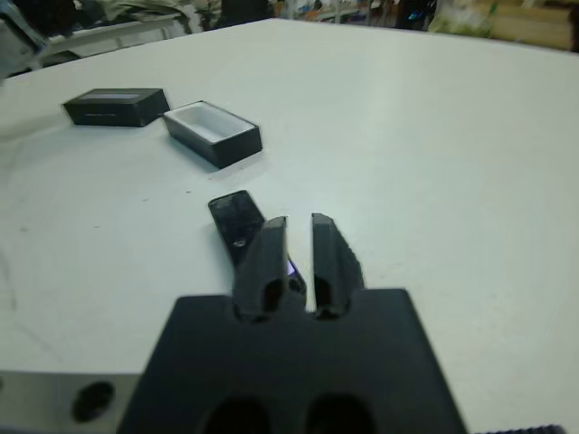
- further back: the point at column 151, row 225 or the point at column 18, row 166: The point at column 18, row 166.
- the point at column 556, row 20 rearward offset from the point at column 424, row 261: 129.1 centimeters.
- measured depth of the point at column 136, row 201: 20.5 centimeters.
- the point at column 460, row 167–the point at column 128, row 293 distance: 24.5 centimeters.
